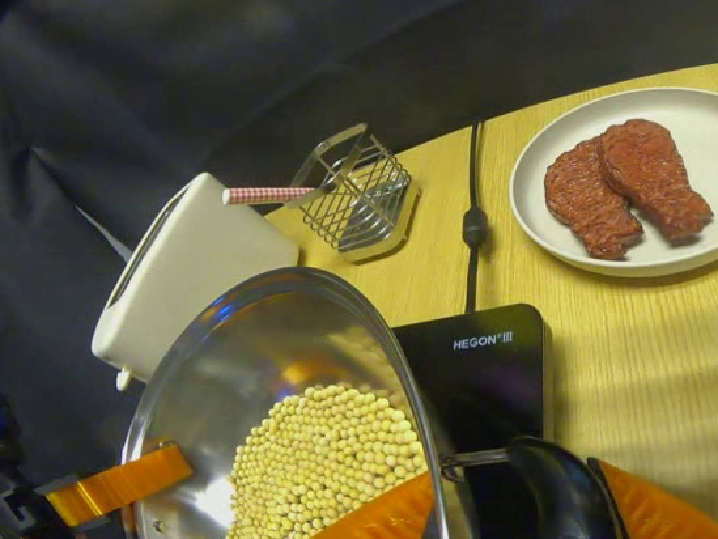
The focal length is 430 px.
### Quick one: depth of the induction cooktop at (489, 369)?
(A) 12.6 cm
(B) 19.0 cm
(B) 19.0 cm

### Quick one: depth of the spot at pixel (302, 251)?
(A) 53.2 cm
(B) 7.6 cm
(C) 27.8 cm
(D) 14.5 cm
(A) 53.2 cm

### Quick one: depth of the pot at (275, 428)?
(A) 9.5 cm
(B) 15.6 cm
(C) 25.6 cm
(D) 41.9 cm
(C) 25.6 cm

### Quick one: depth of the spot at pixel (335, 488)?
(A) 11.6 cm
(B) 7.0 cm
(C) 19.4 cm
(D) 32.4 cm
(C) 19.4 cm

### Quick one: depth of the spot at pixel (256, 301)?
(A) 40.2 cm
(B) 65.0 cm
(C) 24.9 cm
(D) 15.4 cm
(C) 24.9 cm

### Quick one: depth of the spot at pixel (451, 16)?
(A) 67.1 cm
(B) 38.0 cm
(B) 38.0 cm

